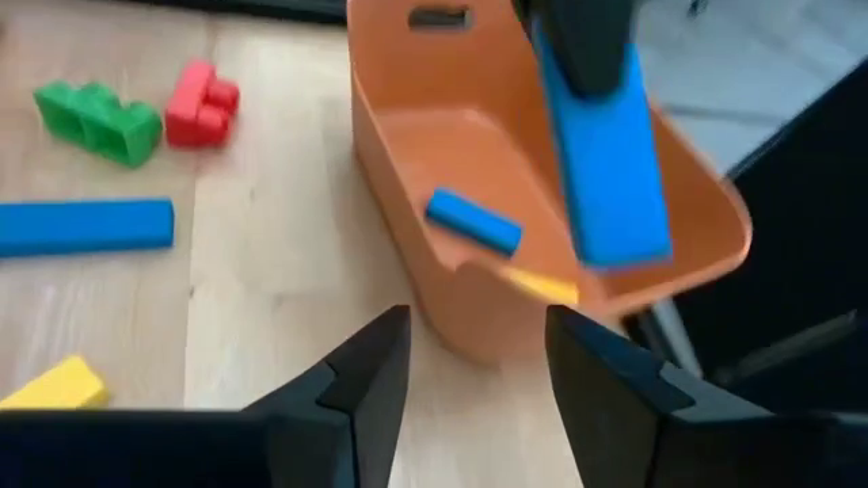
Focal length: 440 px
Tell me the along-axis distance from the gripper's tips to the blue block at [91, 225].
149 millimetres

Tell me the along-axis distance from the gripper's tips to the green block at [115, 130].
192 millimetres

Tell me the along-axis distance from the gripper's tips to the yellow block at [68, 388].
75 millimetres

how far left or right do the fingers have to go to be in line with the yellow block at [68, 388]
Left by 187 millimetres

